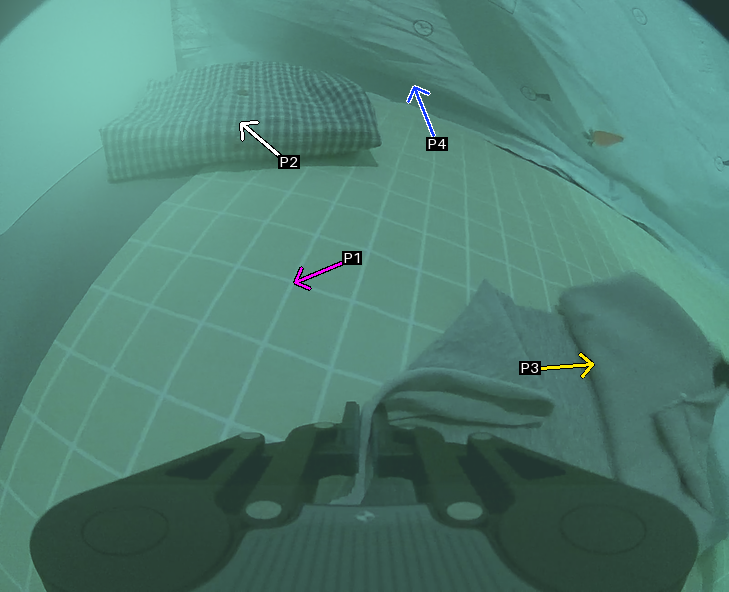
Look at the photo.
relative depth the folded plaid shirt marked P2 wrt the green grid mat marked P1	3.8 centimeters
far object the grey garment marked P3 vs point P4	point P4
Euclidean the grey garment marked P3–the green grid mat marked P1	22.9 centimeters
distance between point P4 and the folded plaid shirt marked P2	33.0 centimeters
